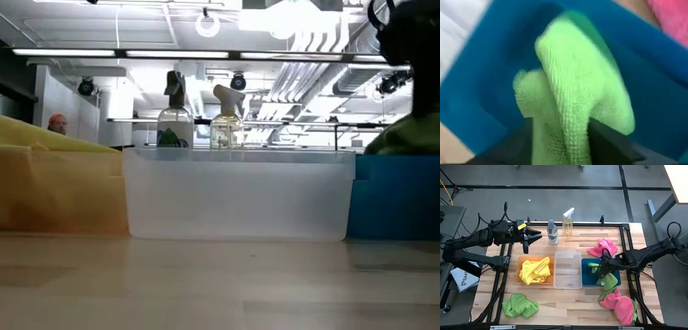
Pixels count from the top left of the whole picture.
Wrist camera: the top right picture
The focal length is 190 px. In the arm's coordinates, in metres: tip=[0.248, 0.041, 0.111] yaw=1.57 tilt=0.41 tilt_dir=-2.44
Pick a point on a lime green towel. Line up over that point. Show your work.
Lime green towel: at (574, 87)
Spot straight below the gripper: (560, 124)
Offset right in the picture ≈ 0.009 m
Offset up in the picture ≈ 0.022 m
Picture right, in the arm's axes = (cos(yaw), sin(yaw)) = (cos(1.57), sin(1.57)) = (0.001, 1.000)
Picture up, in the arm's axes = (-sin(yaw), cos(yaw)) = (-1.000, 0.001)
Move = offset right × picture right + offset up × picture up = 0.009 × (0.001, 1.000) + 0.022 × (-1.000, 0.001) = (-0.022, 0.009) m
New position = tip + move = (0.248, 0.041) + (-0.022, 0.009) = (0.226, 0.050) m
Distance to move = √((-0.022)² + 0.009²) = 0.024 m
Lined up before the move (within 0.02 m)? 0.024 ≥ 0.02, so no
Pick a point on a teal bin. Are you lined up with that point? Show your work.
Teal bin: at (470, 87)
Spot straight below the gripper: (560, 124)
Offset right in the picture ≈ -0.131 m
Offset up in the picture ≈ 0.019 m
Picture right, in the arm's axes = (cos(yaw), sin(yaw)) = (cos(1.57), sin(1.57)) = (0.001, 1.000)
Picture up, in the arm's axes = (-sin(yaw), cos(yaw)) = (-1.000, 0.001)
Move = offset right × picture right + offset up × picture up = -0.131 × (0.001, 1.000) + 0.019 × (-1.000, 0.001) = (-0.019, -0.131) m
New position = tip + move = (0.248, 0.041) + (-0.019, -0.131) = (0.229, -0.090) m
Distance to move = √((-0.019)² + (-0.131)²) = 0.132 m
Lined up (within 0.02 m)? 0.132 ≥ 0.02, so no
